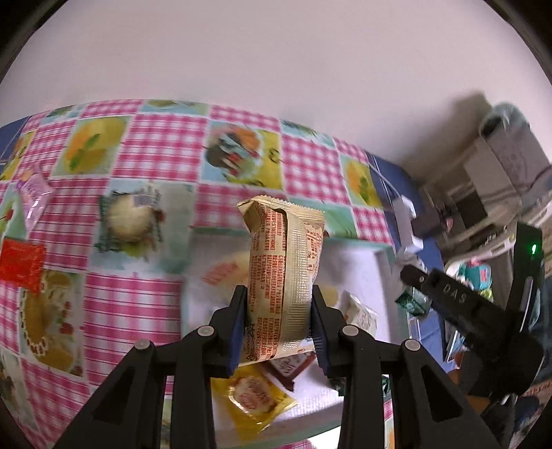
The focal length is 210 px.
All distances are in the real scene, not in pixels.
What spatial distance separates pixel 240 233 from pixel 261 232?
0.378ft

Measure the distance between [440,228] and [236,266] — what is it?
0.358 m

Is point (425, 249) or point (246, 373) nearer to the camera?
point (246, 373)

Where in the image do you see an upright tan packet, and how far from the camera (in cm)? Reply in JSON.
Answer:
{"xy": [284, 276], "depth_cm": 10.1}

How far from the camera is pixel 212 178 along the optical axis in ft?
0.850

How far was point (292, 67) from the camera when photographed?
0.842ft

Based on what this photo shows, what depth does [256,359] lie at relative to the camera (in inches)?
3.63

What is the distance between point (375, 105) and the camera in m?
0.329

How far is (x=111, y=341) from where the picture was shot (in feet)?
0.469

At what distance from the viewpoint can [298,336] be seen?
0.314ft

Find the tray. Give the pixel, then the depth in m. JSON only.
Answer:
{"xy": [383, 255], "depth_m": 0.308}

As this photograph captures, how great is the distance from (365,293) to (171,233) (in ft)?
0.868

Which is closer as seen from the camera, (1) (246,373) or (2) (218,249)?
(1) (246,373)

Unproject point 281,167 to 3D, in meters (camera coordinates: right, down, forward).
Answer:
(0.010, -0.105, 0.310)

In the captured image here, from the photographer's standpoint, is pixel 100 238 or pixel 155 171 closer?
pixel 100 238

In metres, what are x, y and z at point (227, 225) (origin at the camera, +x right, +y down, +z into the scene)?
(-0.055, -0.014, 0.244)

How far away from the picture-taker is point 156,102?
0.260 metres

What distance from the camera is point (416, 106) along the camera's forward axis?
0.318 m
